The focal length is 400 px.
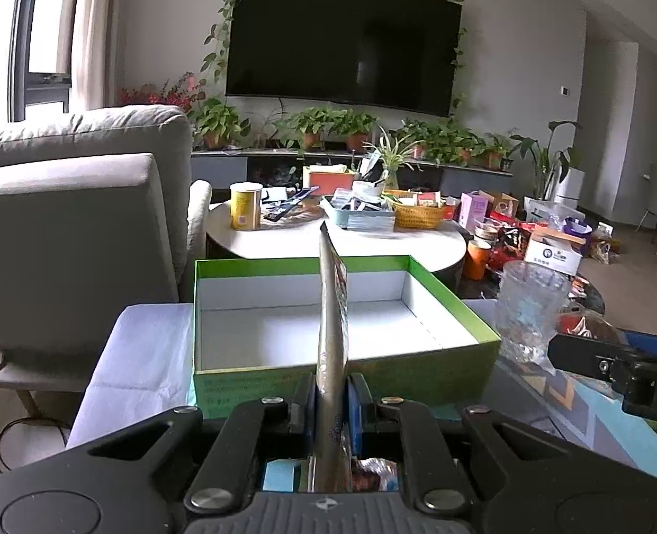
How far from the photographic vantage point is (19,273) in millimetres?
527

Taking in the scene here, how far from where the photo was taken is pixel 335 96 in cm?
242.1

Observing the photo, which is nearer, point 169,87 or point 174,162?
point 174,162

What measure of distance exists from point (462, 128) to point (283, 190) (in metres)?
2.062

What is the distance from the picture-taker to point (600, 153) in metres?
3.351

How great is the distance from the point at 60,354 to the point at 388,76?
2.458 m

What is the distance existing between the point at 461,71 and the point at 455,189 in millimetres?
887

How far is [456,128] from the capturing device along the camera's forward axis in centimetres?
268.9

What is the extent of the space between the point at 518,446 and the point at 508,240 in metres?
1.133

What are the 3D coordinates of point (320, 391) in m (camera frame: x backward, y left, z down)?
(-0.127, 0.003, 0.041)

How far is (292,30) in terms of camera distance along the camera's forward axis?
2.172m

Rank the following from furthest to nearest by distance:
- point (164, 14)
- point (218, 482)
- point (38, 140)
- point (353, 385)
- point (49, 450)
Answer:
point (164, 14) → point (49, 450) → point (38, 140) → point (353, 385) → point (218, 482)

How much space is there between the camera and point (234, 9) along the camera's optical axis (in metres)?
2.027

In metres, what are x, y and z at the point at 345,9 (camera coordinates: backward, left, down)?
(-2.172, -0.114, -1.660)

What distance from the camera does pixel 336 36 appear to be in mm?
2244

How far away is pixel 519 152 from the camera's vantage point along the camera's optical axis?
279.2cm

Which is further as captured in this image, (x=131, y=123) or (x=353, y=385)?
(x=131, y=123)

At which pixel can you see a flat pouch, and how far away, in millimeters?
(333, 328), 143 millimeters
